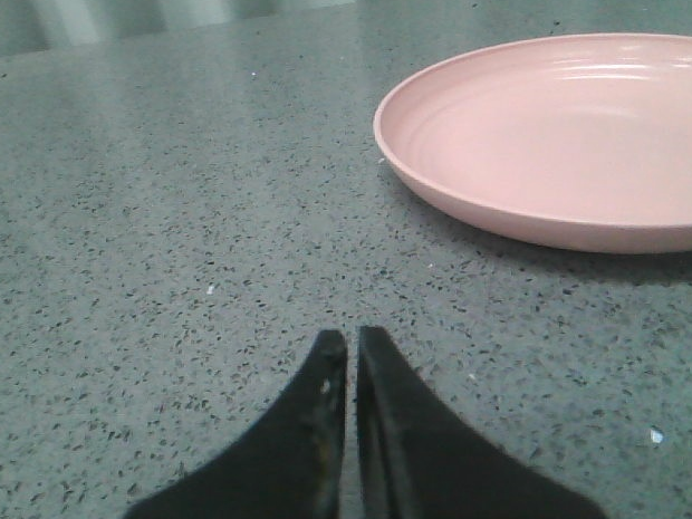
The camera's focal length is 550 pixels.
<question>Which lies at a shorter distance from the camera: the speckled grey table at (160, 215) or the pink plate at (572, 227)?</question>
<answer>The pink plate</answer>
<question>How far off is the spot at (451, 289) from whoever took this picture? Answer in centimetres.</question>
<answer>20.2 centimetres</answer>
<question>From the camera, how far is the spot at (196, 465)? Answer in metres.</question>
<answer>0.156 metres</answer>
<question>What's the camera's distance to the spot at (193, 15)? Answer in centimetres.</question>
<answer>61.7 centimetres</answer>
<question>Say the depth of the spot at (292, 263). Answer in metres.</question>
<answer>0.226 metres</answer>
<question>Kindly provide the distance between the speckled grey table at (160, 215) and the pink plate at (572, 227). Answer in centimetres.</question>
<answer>18.8 centimetres</answer>
